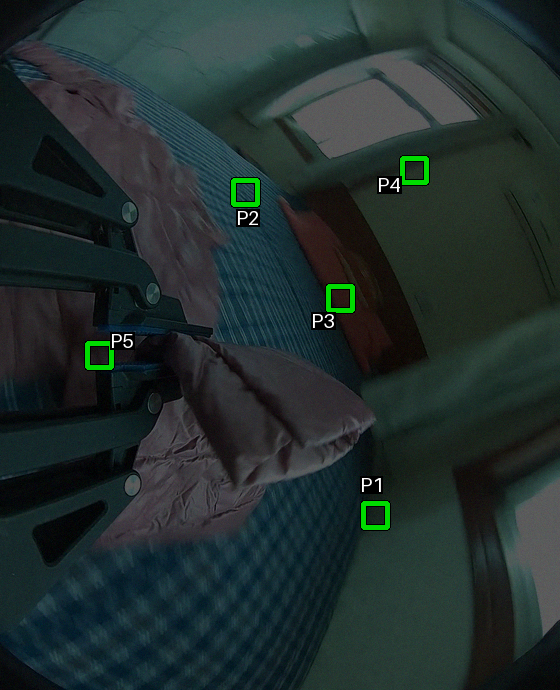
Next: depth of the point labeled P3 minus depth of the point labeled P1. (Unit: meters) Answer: 0.66m.
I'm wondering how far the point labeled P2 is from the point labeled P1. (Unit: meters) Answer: 1.12m.
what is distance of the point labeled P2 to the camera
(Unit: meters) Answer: 0.84m.
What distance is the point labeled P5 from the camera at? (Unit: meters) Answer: 0.18m.
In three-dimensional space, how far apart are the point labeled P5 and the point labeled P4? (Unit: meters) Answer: 2.15m.
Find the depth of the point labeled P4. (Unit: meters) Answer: 1.40m.
